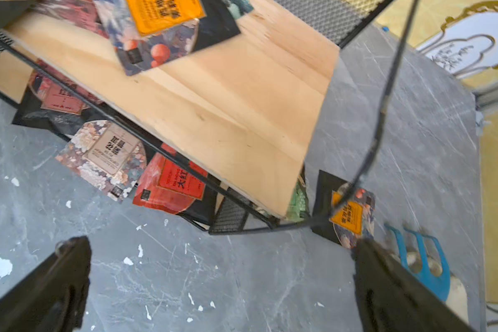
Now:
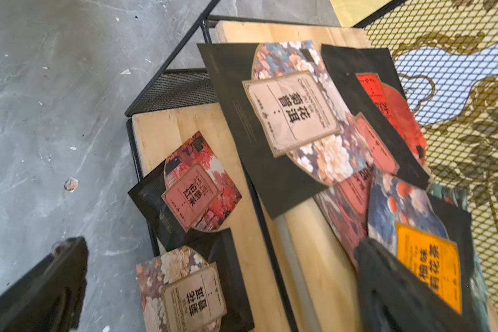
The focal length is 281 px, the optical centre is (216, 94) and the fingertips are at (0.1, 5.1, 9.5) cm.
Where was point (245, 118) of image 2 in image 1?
out of view
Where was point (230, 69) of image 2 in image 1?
out of view
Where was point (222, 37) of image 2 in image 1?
out of view
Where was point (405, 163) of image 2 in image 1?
out of view
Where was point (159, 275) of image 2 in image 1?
[77, 151]
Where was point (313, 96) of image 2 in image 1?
out of view
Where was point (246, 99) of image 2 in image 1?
out of view
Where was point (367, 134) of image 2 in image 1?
out of view
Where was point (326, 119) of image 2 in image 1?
out of view
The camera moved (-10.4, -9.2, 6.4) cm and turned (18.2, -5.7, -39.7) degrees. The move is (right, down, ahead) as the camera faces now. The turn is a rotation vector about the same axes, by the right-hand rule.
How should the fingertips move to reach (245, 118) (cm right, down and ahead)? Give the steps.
Match in image 1: out of view, so can't triangulate
Depth by eye ≈ 12.6 cm
Right of the camera = (x - centre x) · depth / focal length = (245 - 216) · 12.6 / 281 = 1.3 cm
Down from the camera = (y - centre y) · depth / focal length = (118 - 94) · 12.6 / 281 = 1.1 cm
Offset = (right, down, depth) - fingertips = (1.3, 1.1, 12.6) - (0.1, 5.1, 9.5) = (1.2, -4.0, 3.1) cm
Between the fingers? no
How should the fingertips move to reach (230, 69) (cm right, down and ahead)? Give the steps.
Match in image 1: out of view, so can't triangulate
Depth by eye ≈ 13.5 cm
Right of the camera = (x - centre x) · depth / focal length = (230 - 216) · 13.5 / 281 = 0.7 cm
Down from the camera = (y - centre y) · depth / focal length = (69 - 94) · 13.5 / 281 = -1.2 cm
Offset = (right, down, depth) - fingertips = (0.7, -1.2, 13.5) - (0.1, 5.1, 9.5) = (0.6, -6.3, 4.0) cm
Between the fingers? no
